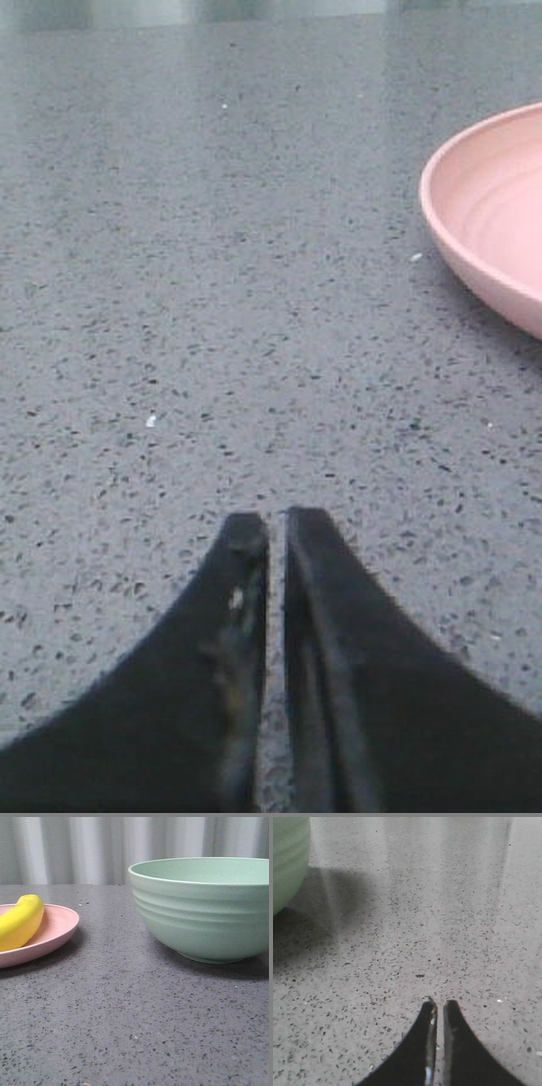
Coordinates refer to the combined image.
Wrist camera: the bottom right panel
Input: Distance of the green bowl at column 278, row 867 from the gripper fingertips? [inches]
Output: 5.9 inches
